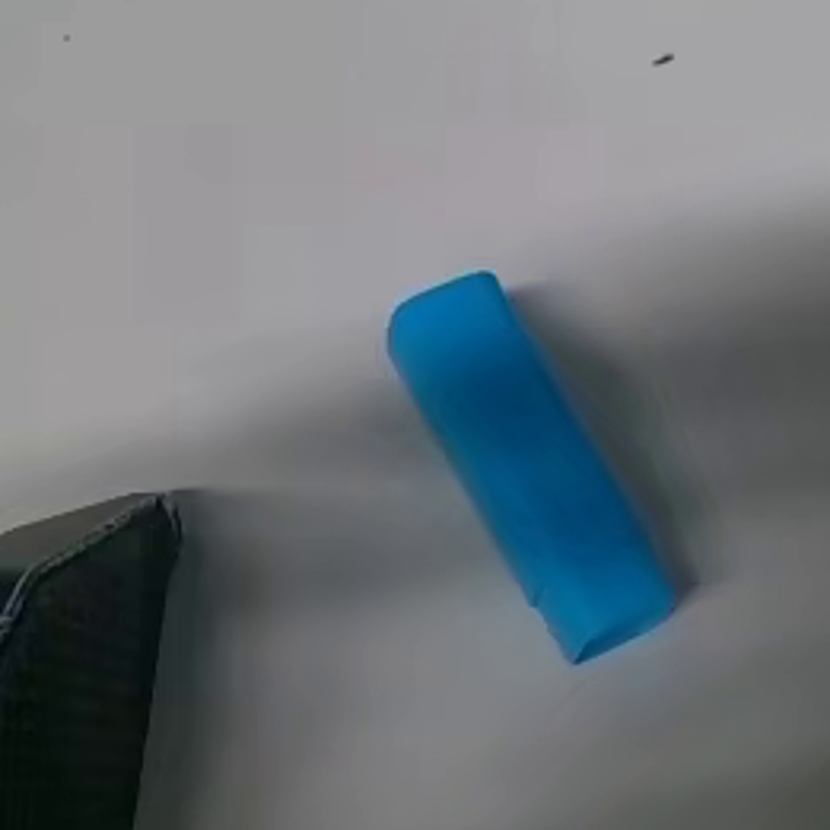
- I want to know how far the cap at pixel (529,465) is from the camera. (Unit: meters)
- 0.103 meters
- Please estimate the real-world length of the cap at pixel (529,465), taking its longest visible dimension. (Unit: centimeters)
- 3.4 centimeters
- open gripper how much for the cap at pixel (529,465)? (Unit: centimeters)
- 1.1 centimeters
